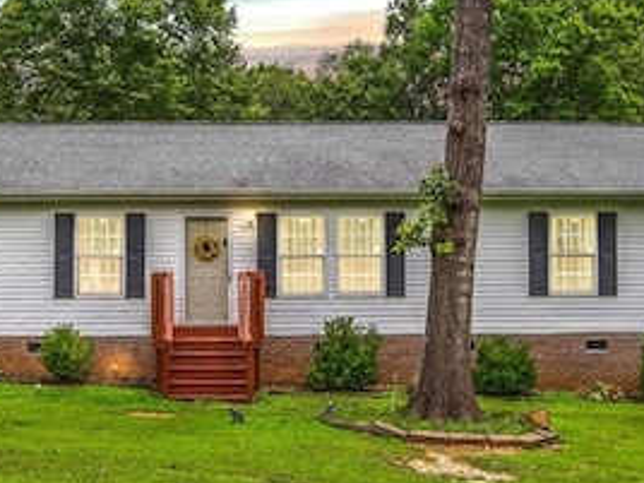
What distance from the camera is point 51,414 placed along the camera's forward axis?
10631 mm

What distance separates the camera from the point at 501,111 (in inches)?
1060

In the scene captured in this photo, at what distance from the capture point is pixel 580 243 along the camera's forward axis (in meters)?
14.7

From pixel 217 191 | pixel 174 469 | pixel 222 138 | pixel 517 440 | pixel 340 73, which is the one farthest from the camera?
pixel 340 73

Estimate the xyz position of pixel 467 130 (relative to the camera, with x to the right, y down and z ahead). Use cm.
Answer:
(180, -138, 1048)

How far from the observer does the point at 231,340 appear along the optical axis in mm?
13421

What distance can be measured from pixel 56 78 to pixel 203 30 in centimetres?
562

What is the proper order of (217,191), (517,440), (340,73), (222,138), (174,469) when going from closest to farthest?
(174,469) < (517,440) < (217,191) < (222,138) < (340,73)

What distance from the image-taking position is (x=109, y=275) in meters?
14.2

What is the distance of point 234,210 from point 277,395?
10.7ft

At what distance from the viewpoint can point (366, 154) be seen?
15.7 metres

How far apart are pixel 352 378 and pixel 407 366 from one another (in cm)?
113

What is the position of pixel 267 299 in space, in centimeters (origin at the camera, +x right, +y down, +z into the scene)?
(-94, 98, 1423)

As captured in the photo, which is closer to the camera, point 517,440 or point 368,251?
point 517,440

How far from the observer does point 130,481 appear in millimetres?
7355

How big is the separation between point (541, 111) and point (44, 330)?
61.0ft

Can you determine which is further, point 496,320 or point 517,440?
point 496,320

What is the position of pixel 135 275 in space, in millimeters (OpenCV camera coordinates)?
(-3185, 569, 14131)

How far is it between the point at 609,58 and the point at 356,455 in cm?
2162

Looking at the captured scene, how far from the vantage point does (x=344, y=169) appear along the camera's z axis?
588 inches

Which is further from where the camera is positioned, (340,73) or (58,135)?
(340,73)

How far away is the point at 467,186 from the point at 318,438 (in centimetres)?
357

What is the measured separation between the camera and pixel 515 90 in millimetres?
27386
